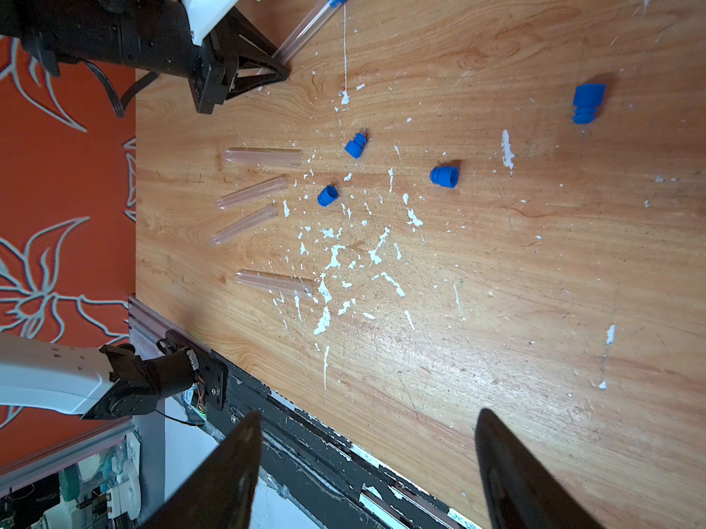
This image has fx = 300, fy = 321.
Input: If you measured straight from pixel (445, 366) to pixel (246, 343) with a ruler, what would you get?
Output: 301mm.
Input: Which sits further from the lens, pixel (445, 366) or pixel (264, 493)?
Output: Pixel (264, 493).
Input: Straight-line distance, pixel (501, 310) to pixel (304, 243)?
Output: 228mm.
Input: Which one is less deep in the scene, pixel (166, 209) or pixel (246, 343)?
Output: Pixel (246, 343).
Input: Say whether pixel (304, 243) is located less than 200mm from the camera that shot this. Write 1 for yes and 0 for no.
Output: 0
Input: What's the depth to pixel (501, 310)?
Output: 230mm.
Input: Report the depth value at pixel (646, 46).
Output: 169mm.
